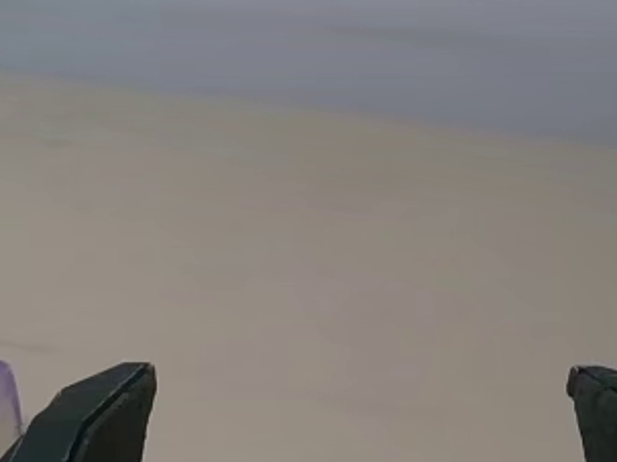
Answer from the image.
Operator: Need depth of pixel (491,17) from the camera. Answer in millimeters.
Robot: 1241
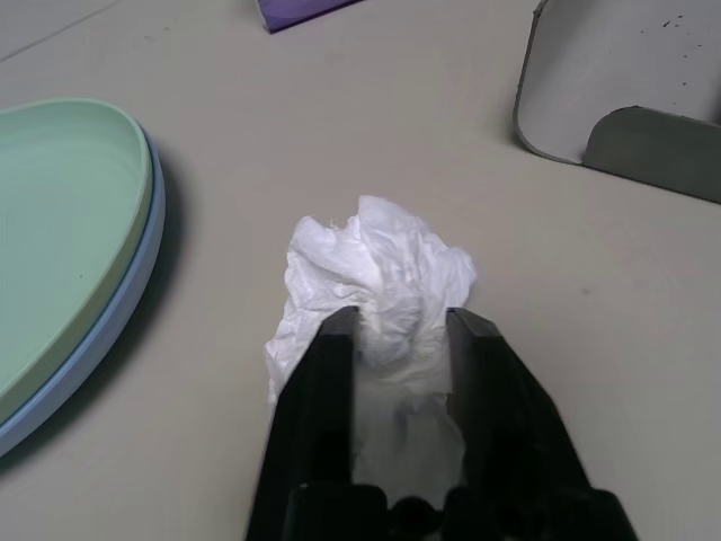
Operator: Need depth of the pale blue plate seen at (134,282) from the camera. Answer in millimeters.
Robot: 153
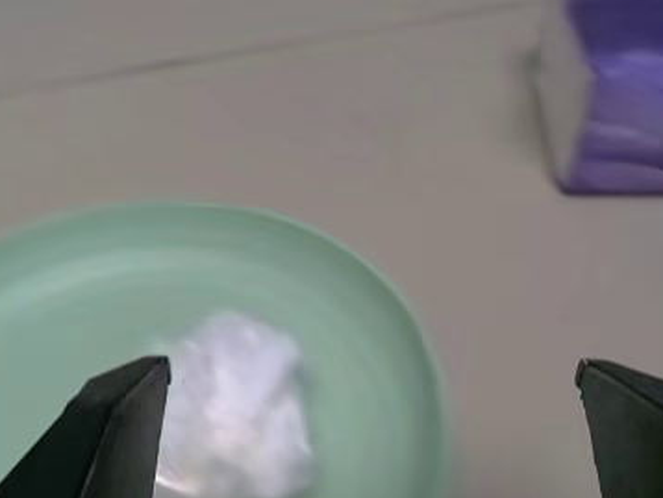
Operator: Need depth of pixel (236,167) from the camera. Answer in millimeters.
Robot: 320
